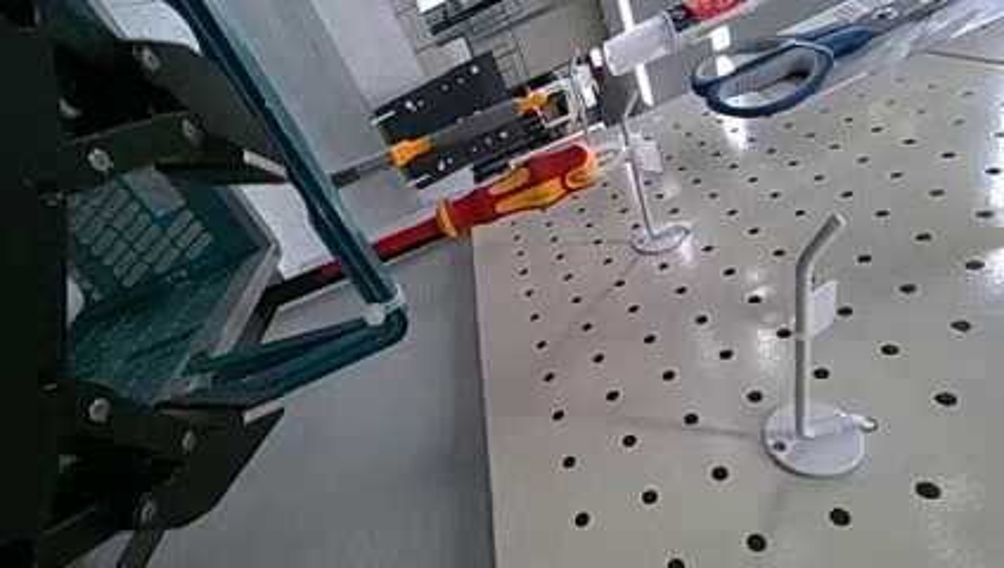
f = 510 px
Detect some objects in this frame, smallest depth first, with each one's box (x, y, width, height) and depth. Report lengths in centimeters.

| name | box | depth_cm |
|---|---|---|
| white metal hook | [765, 215, 111, 261] | 19.4 |
| blue handled scissors | [691, 0, 263, 118] | 27.0 |
| white metal hook | [601, 90, 90, 166] | 34.4 |
| orange black screwdriver | [332, 90, 217, 97] | 46.2 |

